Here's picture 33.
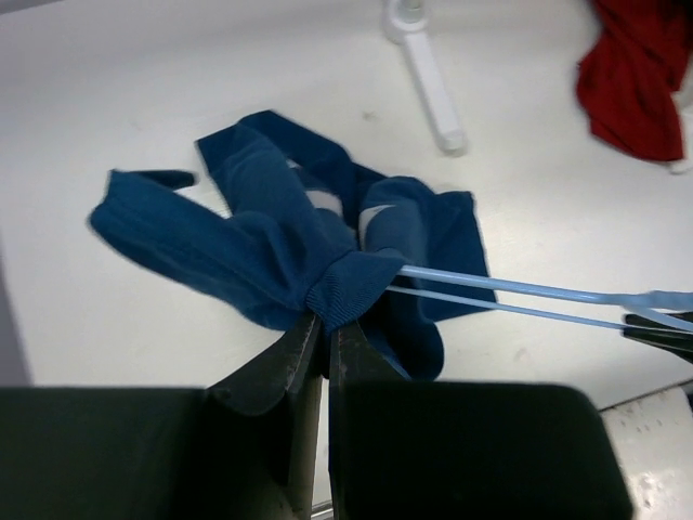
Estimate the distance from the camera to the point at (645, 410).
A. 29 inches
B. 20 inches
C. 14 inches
B. 20 inches
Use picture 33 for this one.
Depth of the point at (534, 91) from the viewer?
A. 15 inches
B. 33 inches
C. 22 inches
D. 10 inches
C. 22 inches
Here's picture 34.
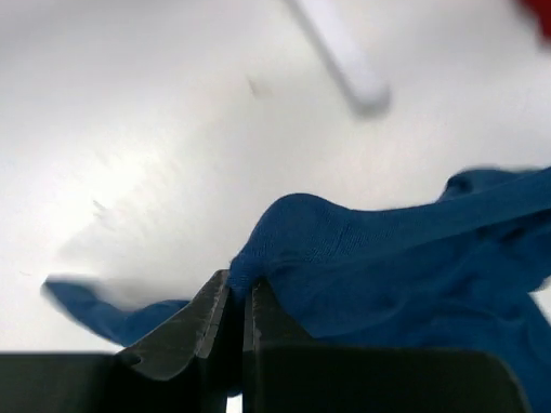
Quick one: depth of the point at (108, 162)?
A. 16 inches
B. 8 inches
A. 16 inches
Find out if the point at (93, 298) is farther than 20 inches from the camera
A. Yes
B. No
B. No
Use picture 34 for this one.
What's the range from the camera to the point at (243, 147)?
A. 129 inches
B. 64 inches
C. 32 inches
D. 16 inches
D. 16 inches
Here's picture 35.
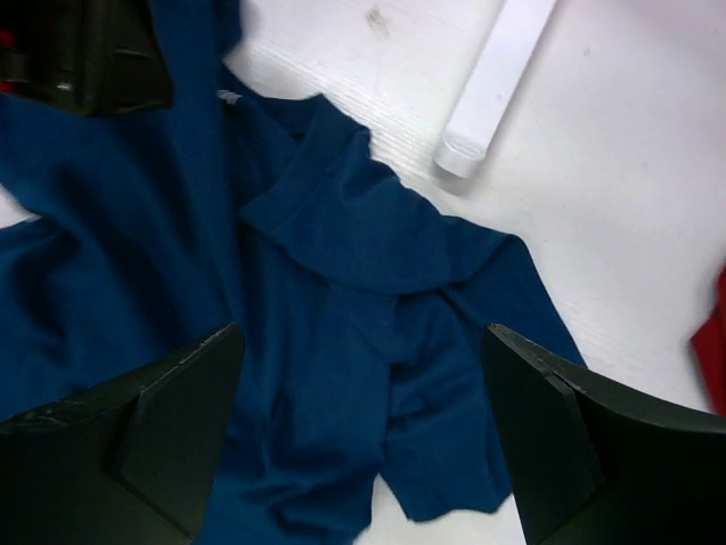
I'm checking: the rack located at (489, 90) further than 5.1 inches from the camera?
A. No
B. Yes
B. Yes
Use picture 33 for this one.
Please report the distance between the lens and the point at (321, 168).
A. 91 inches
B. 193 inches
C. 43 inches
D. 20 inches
D. 20 inches
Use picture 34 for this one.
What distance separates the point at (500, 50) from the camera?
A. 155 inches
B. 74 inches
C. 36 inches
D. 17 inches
D. 17 inches
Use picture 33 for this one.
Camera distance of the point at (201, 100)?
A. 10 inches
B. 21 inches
B. 21 inches
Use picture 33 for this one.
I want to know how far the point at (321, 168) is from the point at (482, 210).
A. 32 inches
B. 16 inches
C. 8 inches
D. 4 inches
C. 8 inches
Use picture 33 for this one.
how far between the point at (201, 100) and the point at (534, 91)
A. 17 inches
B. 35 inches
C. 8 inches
A. 17 inches
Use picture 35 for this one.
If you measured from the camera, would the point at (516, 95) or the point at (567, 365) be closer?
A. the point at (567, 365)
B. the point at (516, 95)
A. the point at (567, 365)
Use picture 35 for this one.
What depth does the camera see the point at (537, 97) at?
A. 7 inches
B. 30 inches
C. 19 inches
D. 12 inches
D. 12 inches
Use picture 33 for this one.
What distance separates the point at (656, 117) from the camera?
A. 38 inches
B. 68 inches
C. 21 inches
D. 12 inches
C. 21 inches
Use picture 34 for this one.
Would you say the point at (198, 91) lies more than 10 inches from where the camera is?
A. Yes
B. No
A. Yes
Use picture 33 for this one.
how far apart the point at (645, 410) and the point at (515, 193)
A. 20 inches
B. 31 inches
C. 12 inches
C. 12 inches
